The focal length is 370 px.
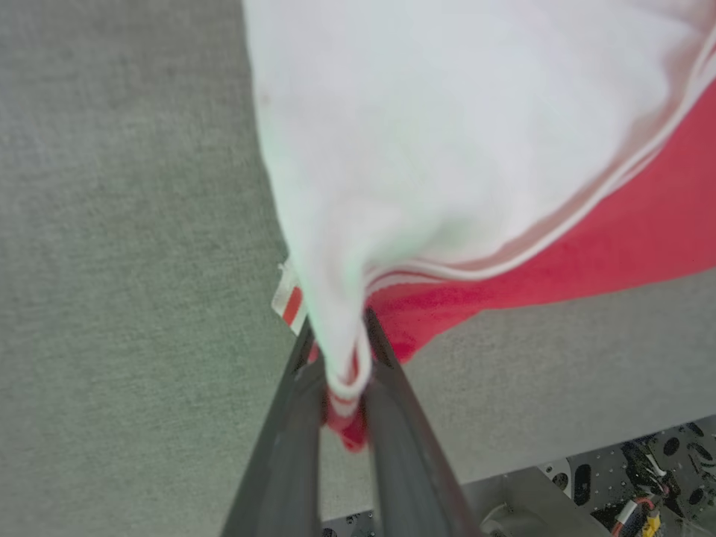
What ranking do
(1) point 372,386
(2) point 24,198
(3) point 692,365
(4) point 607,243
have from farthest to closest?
(3) point 692,365 > (4) point 607,243 > (2) point 24,198 > (1) point 372,386

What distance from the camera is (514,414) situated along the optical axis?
15.0cm

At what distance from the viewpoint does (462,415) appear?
5.72 inches

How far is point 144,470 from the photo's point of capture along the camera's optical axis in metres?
0.130

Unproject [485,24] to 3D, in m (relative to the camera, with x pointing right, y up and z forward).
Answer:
(0.035, 0.067, 0.098)

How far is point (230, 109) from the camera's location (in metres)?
0.098

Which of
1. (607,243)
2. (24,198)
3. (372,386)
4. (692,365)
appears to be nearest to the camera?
(372,386)

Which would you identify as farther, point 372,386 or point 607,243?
point 607,243

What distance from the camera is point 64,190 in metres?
0.096

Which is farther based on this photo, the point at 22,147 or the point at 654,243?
the point at 654,243

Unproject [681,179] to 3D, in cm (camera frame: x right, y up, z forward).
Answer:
(11.0, 3.0, 12.5)

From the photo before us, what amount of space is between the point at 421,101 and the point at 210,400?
0.117 metres

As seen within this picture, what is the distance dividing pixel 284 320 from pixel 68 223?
2.68 inches

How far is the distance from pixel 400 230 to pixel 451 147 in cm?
2.9

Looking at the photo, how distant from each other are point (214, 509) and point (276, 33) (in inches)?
6.56

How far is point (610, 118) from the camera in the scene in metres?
0.111

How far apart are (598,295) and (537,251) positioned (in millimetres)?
40

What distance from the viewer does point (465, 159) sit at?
0.108 metres

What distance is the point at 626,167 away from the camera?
11.7cm

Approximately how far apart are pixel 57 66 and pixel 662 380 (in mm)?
243

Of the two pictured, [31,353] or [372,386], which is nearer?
[372,386]

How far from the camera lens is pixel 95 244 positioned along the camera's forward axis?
0.334 ft

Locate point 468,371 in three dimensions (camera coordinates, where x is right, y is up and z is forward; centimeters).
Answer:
(4.1, -3.8, 14.0)
